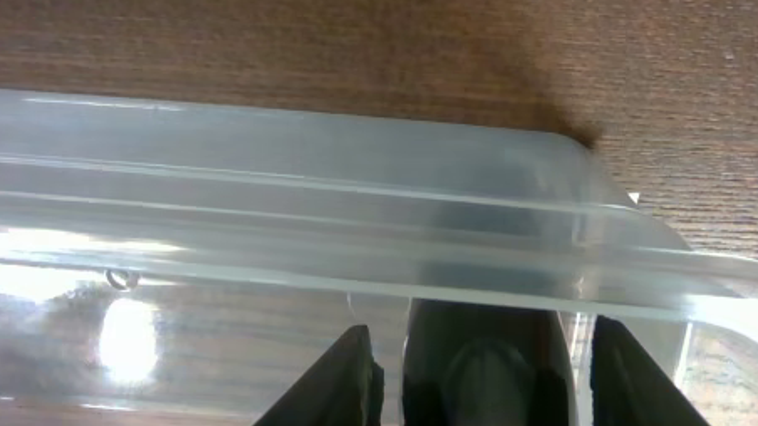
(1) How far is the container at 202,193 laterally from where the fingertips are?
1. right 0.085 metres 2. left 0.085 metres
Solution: 2
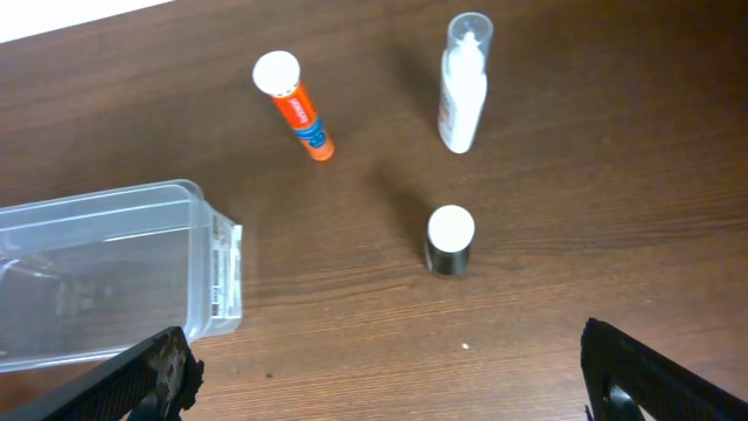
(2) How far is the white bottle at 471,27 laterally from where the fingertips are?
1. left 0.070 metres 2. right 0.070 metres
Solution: 2
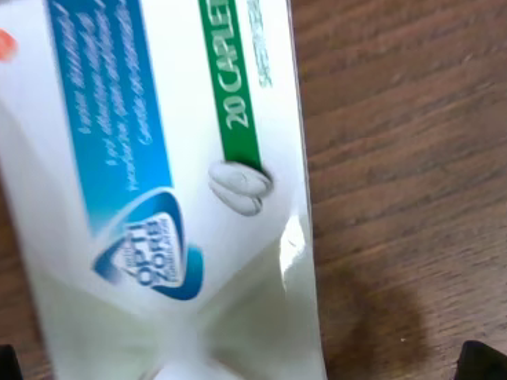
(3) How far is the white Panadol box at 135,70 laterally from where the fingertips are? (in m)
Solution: left 0.016 metres
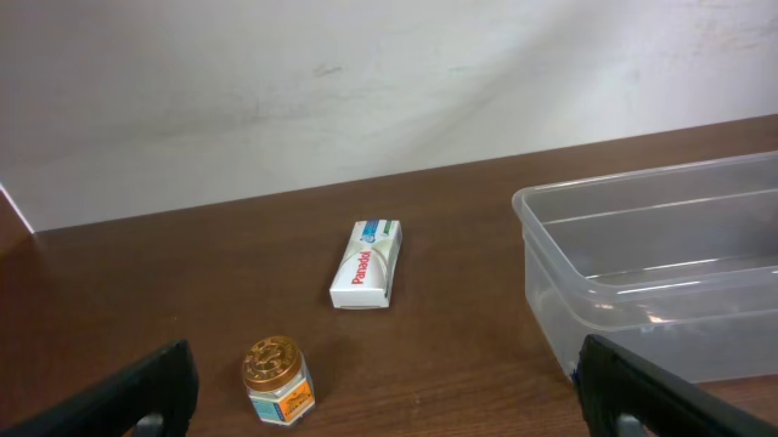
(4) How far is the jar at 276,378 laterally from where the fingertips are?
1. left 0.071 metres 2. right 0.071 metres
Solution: 1
